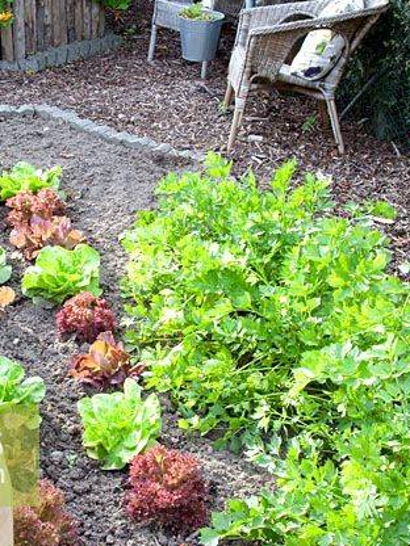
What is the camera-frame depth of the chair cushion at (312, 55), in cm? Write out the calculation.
Opposite edges: (332, 31), (304, 79)
Real span across the line of sight: about 32.0 cm
Span in the image = sqrt((332 - 304)^2 + (79 - 31)^2) = 56 px
Focal length: about 910 px
Depth = focal length * real span / span in the image = 910 * 32.0 / 56 = 520.0 cm
